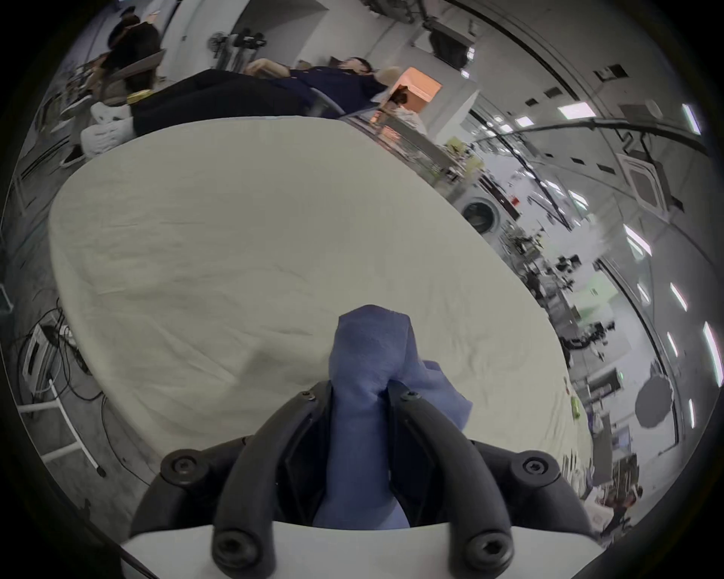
- Measured from the camera, is pixel (318, 145) farther than pixel (252, 208)? Format: JSON
- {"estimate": true}
- Measured from the camera, is pixel (460, 258) farther than pixel (494, 211)? Format: JSON
- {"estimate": false}
- Measured from the camera, is pixel (473, 437) farther than pixel (419, 128)? Format: JSON
- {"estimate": false}
- What distance separates pixel (494, 211) from pixel (252, 208)? Report lengths in centimetres. Format: JSON
- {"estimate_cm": 222.0}
